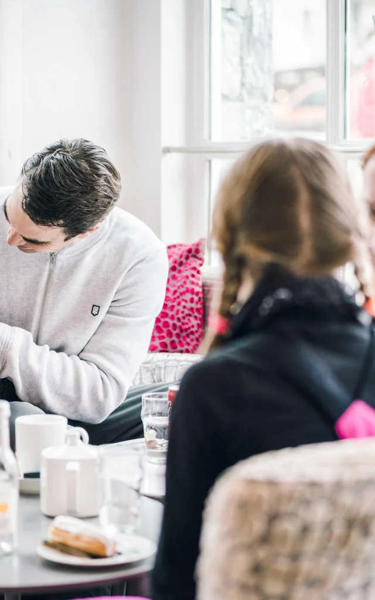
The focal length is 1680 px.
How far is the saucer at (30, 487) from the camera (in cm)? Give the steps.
Edge pixels: (19, 486), (39, 486)
True span: about 3.2 cm
Span in the image = 39 - 19 = 20 px
Depth = focal length * true span / span in the image = 1680 * 3.2 / 20 = 268.8 cm
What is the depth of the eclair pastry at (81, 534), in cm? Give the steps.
Edge pixels: (48, 530), (116, 548)
True span: about 9.9 cm
Span in the image = sqrt((116 - 48)^2 + (548 - 530)^2) = 70 px
Depth = focal length * true span / span in the image = 1680 * 9.9 / 70 = 237.6 cm
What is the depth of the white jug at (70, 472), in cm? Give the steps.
Edge pixels: (72, 427), (72, 516)
True span: about 13.4 cm
Span in the image = 516 - 427 = 89 px
Depth = focal length * true span / span in the image = 1680 * 13.4 / 89 = 252.9 cm
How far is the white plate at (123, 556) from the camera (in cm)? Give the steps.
Edge pixels: (40, 557), (155, 545)
True span: about 16.3 cm
Span in the image = sqrt((155 - 40)^2 + (557 - 545)^2) = 116 px
Depth = focal length * true span / span in the image = 1680 * 16.3 / 116 = 236.1 cm
